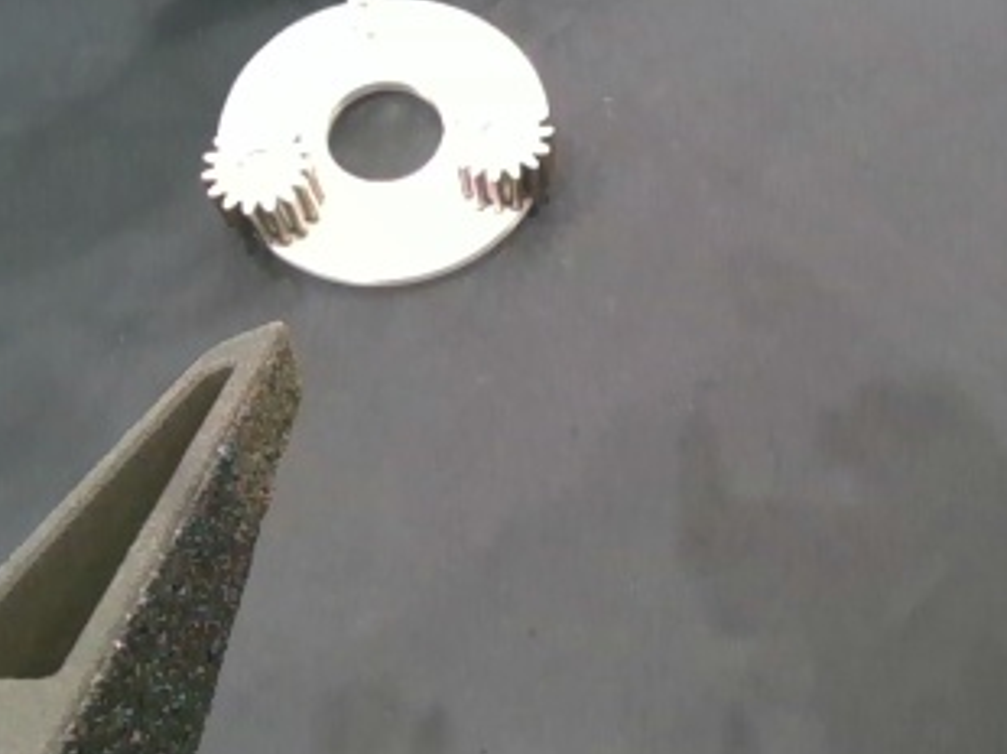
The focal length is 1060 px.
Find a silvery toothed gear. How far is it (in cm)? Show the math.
Pixel: (365, 229)
Endpoints: (236, 85), (537, 198)
Size in the image = sqrt((537 - 236)^2 + (198 - 85)^2) = 322 px
Real size: about 13.9 cm
Depth = focal length * real size / size in the image = 1060 * 13.9 / 322 = 45.8 cm
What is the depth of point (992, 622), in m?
0.39
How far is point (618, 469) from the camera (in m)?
0.40
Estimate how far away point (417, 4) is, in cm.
46.4
